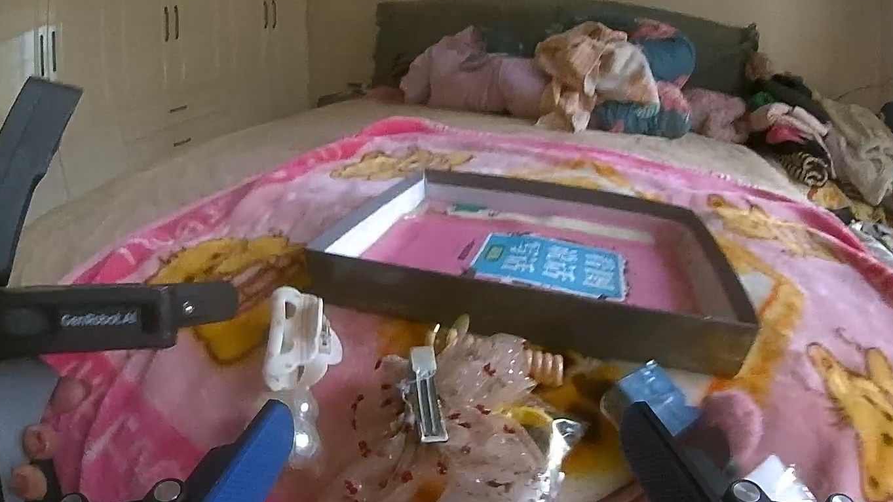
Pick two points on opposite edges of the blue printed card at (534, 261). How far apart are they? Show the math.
Real span: about 12.6 cm
Opposite edges: (479, 251), (626, 278)
Span in pixels = sqrt((626 - 479)^2 + (278 - 251)^2) = 149 px
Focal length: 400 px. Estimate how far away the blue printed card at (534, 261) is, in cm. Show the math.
Distance from the camera = focal length * real span / span in pixels = 400 * 12.6 / 149 = 33.8 cm
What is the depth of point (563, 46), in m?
1.103
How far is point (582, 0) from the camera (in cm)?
166.0
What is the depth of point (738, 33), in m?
1.355
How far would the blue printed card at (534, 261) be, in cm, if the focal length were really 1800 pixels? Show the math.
Distance from the camera = focal length * real span / span in pixels = 1800 * 12.6 / 149 = 152.2 cm
